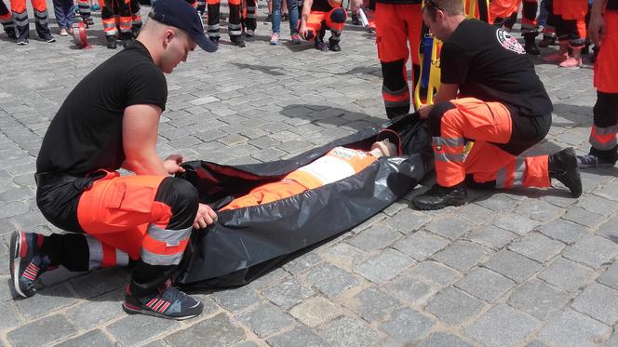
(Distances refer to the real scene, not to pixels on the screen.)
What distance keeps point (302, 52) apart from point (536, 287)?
644 cm

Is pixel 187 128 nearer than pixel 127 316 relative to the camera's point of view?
No

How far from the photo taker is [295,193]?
352 centimetres

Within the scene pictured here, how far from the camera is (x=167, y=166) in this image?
10.7 feet

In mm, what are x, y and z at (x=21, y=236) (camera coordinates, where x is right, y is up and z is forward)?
(-1364, -301, 3002)

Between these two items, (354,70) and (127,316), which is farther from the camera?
(354,70)

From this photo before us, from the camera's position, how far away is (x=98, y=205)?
273 centimetres

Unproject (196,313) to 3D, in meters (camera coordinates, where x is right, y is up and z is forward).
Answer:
(-0.51, -0.64, 2.86)

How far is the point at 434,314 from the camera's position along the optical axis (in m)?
2.84

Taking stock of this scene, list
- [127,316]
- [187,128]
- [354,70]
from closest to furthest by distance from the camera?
[127,316]
[187,128]
[354,70]

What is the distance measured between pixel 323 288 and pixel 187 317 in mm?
666

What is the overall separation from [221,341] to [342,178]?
4.62 feet

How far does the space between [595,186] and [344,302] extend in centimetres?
221

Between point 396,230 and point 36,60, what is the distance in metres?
6.54

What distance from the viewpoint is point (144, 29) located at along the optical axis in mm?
2908

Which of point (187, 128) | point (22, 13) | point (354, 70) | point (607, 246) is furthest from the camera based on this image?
point (22, 13)

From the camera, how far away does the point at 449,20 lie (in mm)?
3852

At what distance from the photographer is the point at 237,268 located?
10.0 ft

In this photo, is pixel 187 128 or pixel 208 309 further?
pixel 187 128

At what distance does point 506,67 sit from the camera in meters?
3.82

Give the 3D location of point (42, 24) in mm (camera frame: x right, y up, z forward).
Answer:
(-4075, 2276, 9656)

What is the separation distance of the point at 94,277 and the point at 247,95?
3691 mm

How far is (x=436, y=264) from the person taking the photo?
10.7 feet
